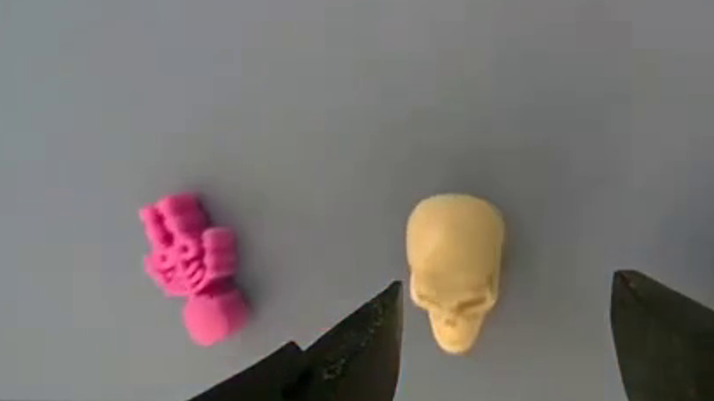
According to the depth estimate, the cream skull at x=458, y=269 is 10.7 centimeters from the camera.
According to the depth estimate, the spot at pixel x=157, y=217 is 13.4 centimeters from the camera.
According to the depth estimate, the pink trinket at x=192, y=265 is 13.2 centimeters from the camera.
